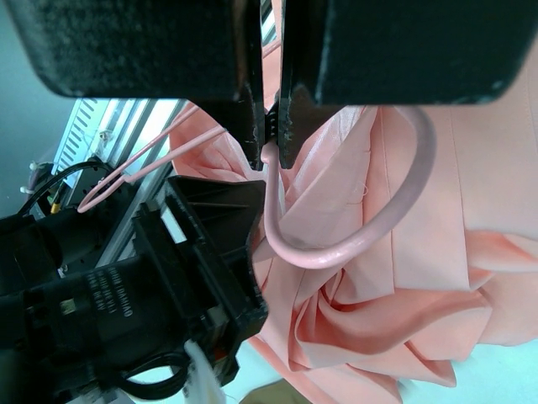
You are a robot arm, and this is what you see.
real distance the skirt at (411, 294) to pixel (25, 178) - 53.6cm
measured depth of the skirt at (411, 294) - 32.4cm
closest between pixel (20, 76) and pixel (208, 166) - pixel (208, 166)
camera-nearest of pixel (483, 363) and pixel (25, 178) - pixel (483, 363)
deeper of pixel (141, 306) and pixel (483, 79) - pixel (141, 306)
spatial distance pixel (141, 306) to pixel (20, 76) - 41.7cm
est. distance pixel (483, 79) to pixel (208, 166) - 29.7cm
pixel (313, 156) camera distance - 25.2cm
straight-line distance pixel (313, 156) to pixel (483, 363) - 27.2cm
